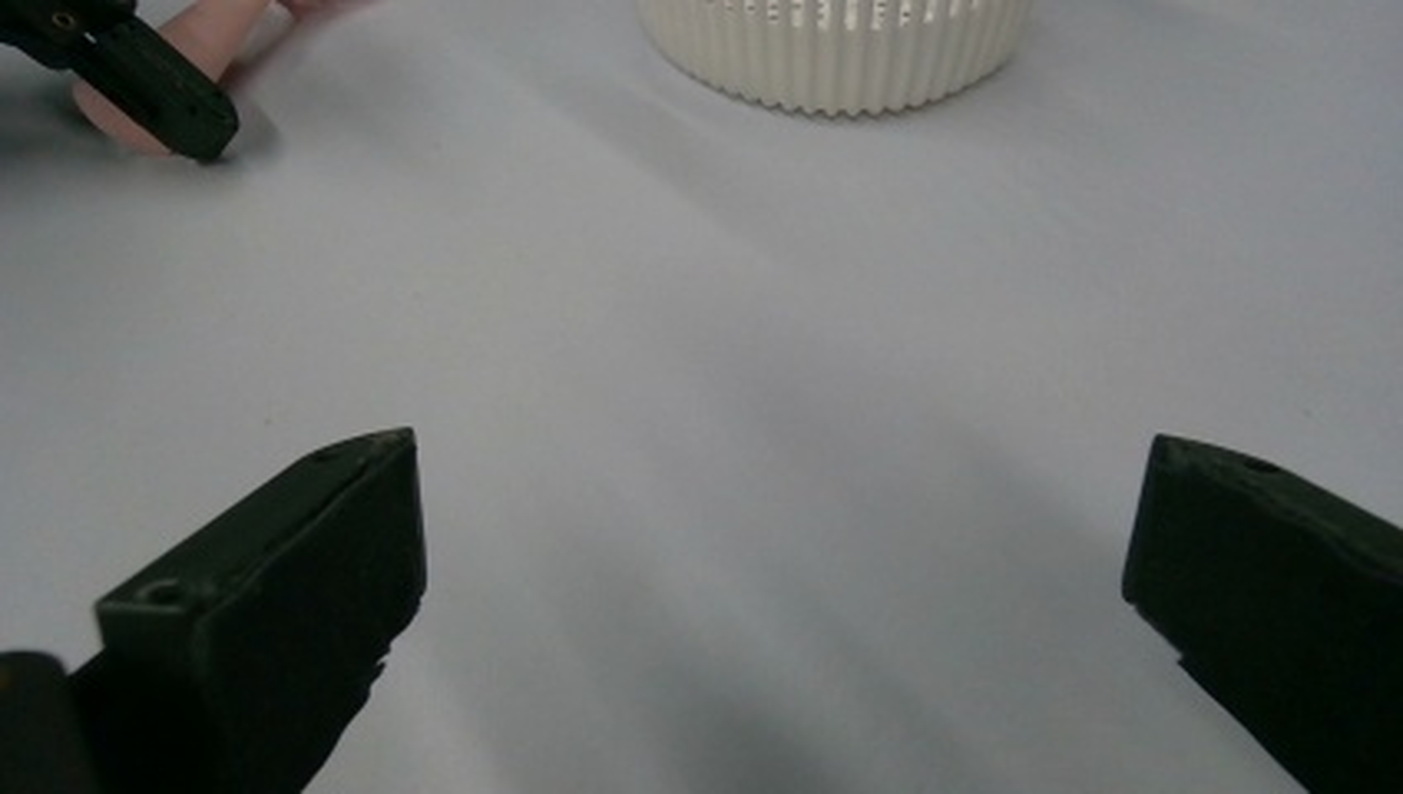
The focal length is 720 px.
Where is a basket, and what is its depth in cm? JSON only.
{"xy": [815, 57], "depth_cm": 22.1}
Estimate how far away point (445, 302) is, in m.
0.205
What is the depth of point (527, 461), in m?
0.172
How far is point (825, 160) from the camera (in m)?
0.226
